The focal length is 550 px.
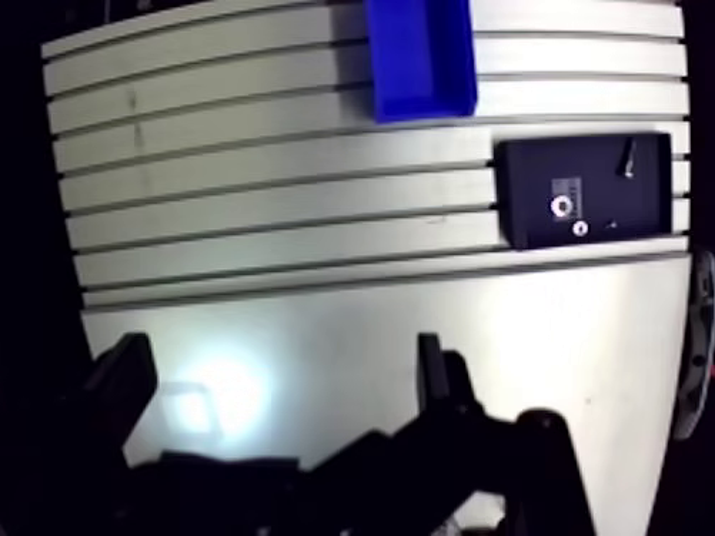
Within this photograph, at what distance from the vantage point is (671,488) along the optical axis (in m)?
1.876

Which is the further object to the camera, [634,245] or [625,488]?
[625,488]

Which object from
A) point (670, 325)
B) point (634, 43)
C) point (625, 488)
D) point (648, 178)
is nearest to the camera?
point (634, 43)

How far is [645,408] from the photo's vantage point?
0.675 metres

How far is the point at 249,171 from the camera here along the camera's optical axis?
1.997 ft

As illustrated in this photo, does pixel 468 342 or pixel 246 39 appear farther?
pixel 468 342

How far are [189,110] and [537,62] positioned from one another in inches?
15.83

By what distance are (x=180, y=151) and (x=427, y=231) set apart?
0.302 meters

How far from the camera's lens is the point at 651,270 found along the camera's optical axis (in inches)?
24.46

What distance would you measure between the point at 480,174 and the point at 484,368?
0.238 m

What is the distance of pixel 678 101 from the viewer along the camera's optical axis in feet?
1.879

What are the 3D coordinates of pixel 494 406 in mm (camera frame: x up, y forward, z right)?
(-179, 673, 175)

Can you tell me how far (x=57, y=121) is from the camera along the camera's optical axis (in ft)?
1.933

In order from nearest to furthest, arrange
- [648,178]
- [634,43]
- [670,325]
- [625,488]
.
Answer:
[634,43]
[648,178]
[670,325]
[625,488]

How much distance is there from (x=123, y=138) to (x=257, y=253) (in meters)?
0.216

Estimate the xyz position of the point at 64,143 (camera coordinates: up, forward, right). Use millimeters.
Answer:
(156, 598, -364)

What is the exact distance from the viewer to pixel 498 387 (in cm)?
66.3

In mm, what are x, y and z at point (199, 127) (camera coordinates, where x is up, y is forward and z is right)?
(161, 595, -182)

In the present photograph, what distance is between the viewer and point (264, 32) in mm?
565

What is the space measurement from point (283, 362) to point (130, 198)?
0.274m

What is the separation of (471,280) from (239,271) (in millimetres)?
274

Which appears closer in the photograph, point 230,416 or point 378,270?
point 378,270

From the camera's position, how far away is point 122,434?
0.475ft
